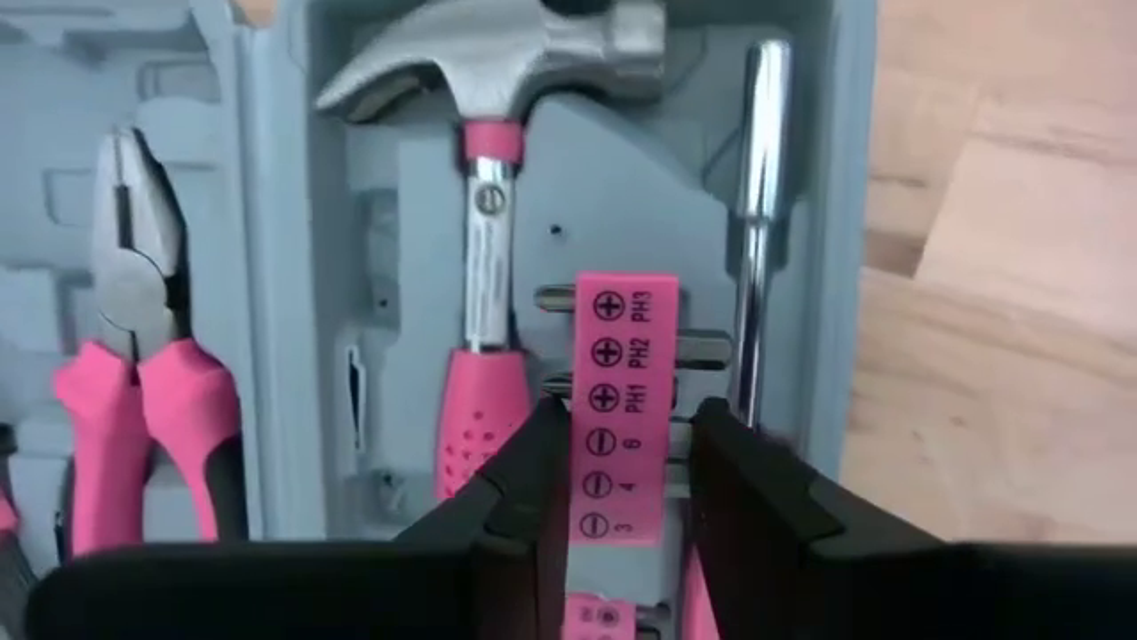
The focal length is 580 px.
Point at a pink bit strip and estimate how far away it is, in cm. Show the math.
Pixel: (626, 301)
Edge pixels: (619, 542), (628, 274)
Span in the image = √((628 - 619)² + (542 - 274)²) = 268 px
True span ≈ 4.7 cm
Distance = focal length · true span / span in the image = 580 · 4.7 / 268 = 10.2 cm
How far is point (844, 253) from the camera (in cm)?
11.1
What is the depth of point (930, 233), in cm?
12.8
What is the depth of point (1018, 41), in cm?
12.0
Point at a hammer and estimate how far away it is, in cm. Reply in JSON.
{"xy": [507, 50], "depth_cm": 11.0}
